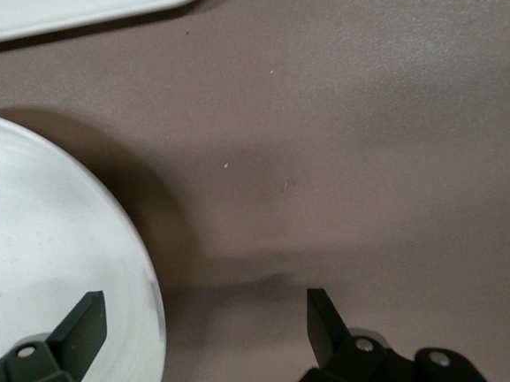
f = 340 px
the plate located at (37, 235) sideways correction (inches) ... 3.5 left
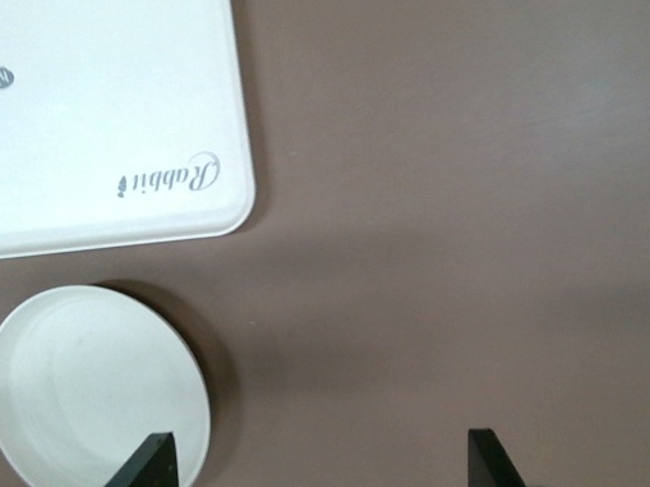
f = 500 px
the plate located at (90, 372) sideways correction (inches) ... 8.3 left
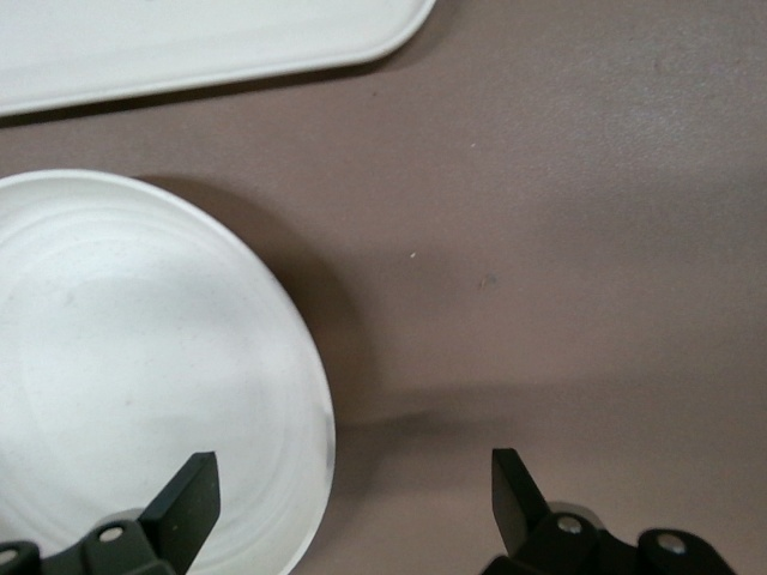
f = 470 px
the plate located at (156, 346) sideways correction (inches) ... 3.5 left
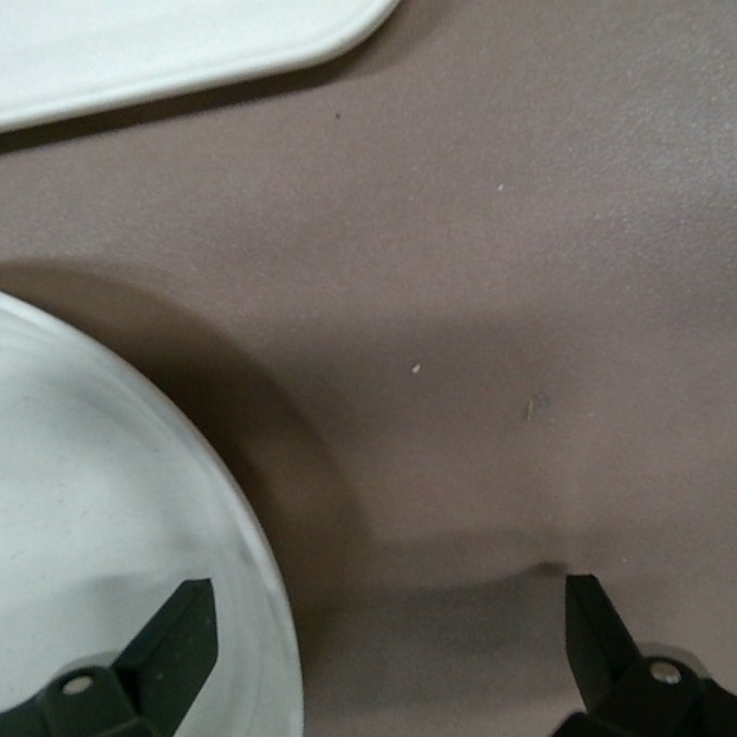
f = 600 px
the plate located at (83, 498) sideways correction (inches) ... 3.3 left
